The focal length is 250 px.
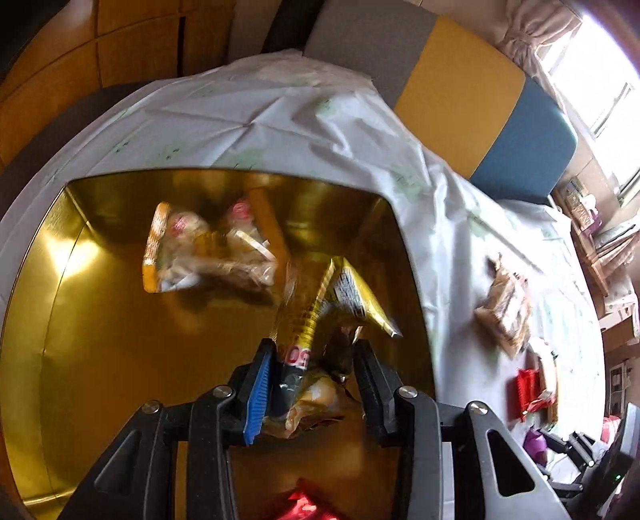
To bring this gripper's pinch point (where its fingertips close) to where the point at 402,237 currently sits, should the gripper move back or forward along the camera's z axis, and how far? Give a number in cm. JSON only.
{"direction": "forward", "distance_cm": 2.1}

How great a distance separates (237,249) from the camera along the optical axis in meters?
0.147

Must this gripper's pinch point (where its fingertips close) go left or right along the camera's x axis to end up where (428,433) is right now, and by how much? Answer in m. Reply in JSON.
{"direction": "right", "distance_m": 0.034}

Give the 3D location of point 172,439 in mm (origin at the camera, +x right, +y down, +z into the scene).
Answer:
(-49, 55, 60)

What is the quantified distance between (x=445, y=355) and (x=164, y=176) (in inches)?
10.30

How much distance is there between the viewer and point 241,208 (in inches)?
6.38

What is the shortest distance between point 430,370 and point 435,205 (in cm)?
21.0

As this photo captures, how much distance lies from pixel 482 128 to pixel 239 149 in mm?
852

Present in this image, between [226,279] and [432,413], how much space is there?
13.0 centimetres

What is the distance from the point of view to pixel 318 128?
27.1 cm

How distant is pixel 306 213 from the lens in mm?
180

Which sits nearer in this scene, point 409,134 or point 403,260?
point 403,260

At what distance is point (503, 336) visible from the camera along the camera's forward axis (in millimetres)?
178

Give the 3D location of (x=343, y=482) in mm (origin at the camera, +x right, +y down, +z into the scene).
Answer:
(19, 132, 119)

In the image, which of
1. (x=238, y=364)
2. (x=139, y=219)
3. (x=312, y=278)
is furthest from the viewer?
(x=139, y=219)

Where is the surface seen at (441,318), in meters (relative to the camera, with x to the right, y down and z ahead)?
(0.112, 0.034, 0.193)

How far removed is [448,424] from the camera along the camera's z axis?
6.4 centimetres

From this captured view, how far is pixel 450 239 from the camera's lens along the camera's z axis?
246mm

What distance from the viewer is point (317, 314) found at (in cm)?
11.0

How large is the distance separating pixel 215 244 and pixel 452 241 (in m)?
0.242

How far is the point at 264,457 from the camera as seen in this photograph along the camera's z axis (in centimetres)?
11.8

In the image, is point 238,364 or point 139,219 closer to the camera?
point 238,364

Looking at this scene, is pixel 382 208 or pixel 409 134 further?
pixel 409 134

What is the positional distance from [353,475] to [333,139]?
333 mm

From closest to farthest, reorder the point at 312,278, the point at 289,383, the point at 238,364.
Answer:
the point at 289,383 < the point at 312,278 < the point at 238,364

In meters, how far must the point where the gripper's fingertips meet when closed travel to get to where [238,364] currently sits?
0.051

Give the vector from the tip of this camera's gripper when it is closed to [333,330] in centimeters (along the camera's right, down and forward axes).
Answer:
(0.9, -1.1, -1.8)
